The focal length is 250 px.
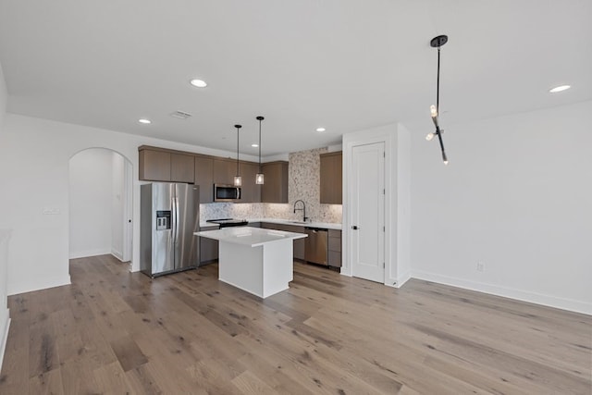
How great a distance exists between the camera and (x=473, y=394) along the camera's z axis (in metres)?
1.81

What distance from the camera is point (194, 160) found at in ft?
17.5

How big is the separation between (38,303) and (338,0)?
4840 millimetres

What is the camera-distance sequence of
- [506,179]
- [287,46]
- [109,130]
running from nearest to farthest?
[287,46], [506,179], [109,130]

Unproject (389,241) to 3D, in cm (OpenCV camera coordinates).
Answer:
(153, 72, 402)

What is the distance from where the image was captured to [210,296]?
3566 millimetres

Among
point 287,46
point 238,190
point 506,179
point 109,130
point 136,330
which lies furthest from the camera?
point 238,190

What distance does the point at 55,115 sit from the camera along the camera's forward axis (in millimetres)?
3621

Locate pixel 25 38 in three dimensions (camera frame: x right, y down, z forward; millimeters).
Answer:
(-2046, -1203, 1868)

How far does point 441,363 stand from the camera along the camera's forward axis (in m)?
2.17

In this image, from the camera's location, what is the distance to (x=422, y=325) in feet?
9.22

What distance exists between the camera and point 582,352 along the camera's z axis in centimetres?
232

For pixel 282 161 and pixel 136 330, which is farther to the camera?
pixel 282 161

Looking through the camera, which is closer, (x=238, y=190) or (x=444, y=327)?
(x=444, y=327)

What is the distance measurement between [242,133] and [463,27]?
142 inches

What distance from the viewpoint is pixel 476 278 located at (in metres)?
3.84

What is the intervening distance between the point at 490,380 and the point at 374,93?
9.38ft

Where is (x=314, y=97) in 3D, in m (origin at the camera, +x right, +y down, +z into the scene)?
(0.23, -1.20, 2.96)

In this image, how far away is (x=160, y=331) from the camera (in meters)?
2.64

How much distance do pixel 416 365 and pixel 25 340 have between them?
147 inches

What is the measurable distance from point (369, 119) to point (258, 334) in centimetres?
326

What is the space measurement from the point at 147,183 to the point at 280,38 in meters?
4.09

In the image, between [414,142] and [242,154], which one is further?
[242,154]
